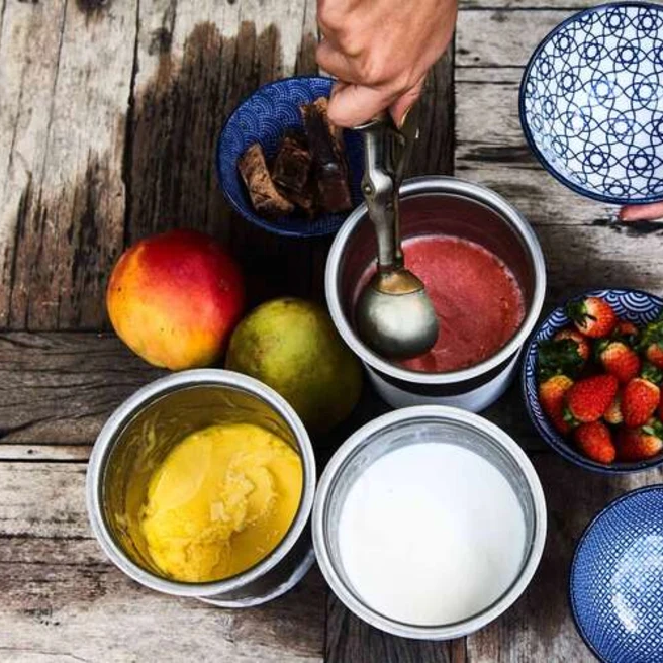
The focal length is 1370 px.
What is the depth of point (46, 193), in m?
0.970
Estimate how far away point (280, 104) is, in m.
0.916
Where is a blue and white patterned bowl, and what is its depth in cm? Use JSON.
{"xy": [640, 316], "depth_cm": 89.9}
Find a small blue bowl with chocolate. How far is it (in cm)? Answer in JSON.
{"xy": [289, 161], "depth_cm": 90.0}
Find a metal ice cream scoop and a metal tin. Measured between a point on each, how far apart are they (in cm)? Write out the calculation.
Metal ice cream scoop: pixel (391, 282), depth ≈ 81.2 cm
Metal tin: pixel (151, 446), depth ≈ 82.4 cm
Offset in the image plane ≈ 17.5 cm
Depth offset = 82.4 − 81.2 = 1.2 cm
Total distance = √(offset in the image plane² + depth offset²) = √(17.5² + 1.2²) = 17.5 cm
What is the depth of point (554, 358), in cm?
87.7
